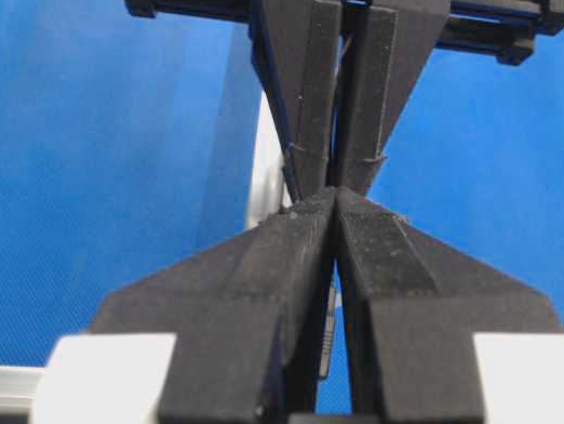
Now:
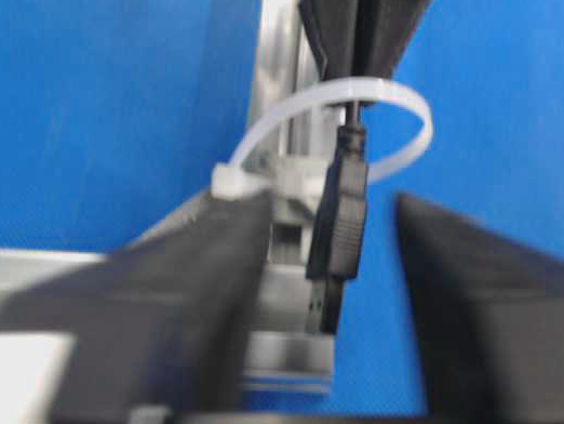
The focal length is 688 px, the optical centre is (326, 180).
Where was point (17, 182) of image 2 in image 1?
[43, 314]
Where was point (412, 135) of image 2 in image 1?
hidden
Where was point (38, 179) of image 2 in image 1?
[61, 311]
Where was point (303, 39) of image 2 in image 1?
[285, 193]
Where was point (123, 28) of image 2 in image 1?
[136, 185]
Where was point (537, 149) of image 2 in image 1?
hidden
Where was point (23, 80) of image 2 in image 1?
[51, 228]
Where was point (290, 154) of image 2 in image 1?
hidden
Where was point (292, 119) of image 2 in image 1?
hidden
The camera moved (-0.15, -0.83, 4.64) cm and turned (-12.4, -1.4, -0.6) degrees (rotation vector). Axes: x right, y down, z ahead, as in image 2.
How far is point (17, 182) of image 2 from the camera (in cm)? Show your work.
Match in image 1: (43, 314)
Lens distortion: small
Without the rotation = (43, 314) rotated by (12.4, 1.4, 0.6) degrees = (67, 160)
Shift in x = 67 − 17 = 50 px
Pixels from centre = 67 − 326 = -259 px
Depth = (focal length × move right − pixels from centre × move ahead) ÷ shift = (688 × (-0.15) − (-259) × 4.64) ÷ 50 = (-103.2 − (-1201.76)) ÷ 50 = 1098.56 ÷ 50 = 22.0 cm
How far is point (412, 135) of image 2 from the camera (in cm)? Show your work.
Match in image 1: hidden, so can't triangulate
Depth by eye ≈ 23.2 cm
